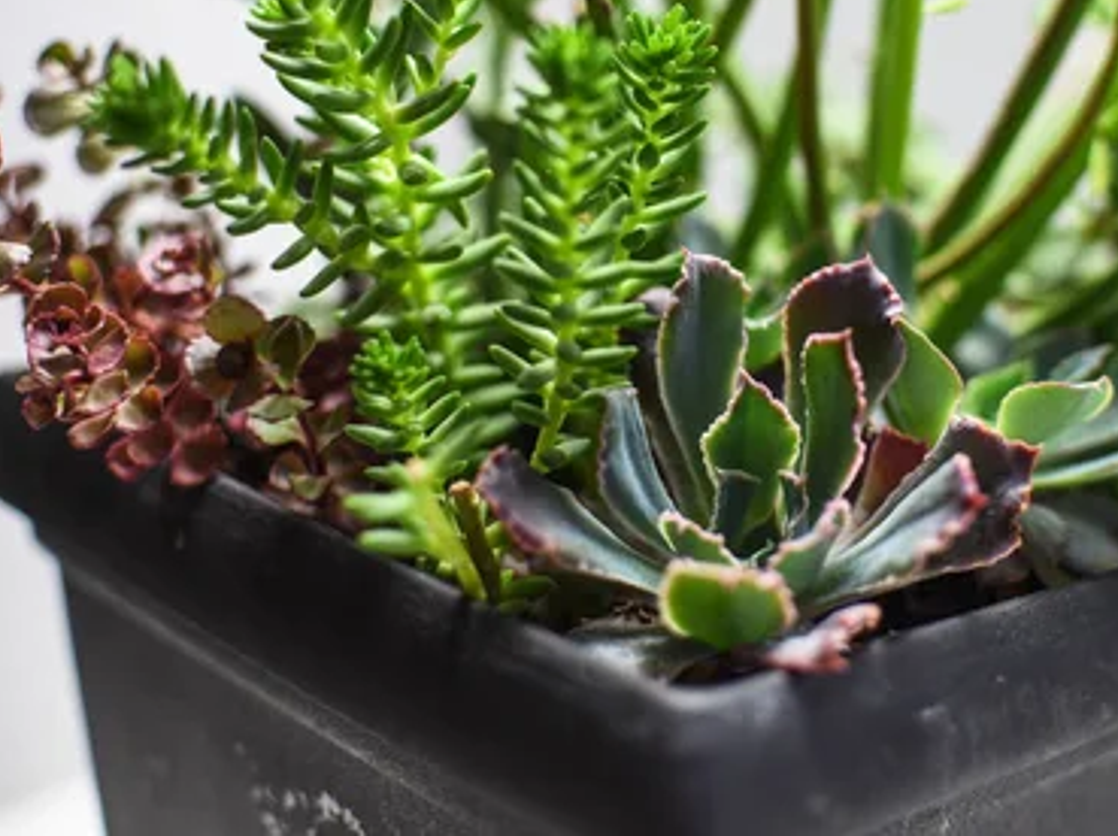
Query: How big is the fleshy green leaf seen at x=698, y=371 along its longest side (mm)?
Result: It comes to about 38 millimeters.
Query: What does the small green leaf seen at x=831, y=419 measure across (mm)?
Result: Around 9 millimeters across.
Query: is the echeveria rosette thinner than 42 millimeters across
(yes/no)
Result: No.
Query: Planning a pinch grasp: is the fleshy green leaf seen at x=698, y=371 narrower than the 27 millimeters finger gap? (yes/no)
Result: Yes.
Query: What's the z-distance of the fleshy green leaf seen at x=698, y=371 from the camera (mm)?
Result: 380 millimeters.
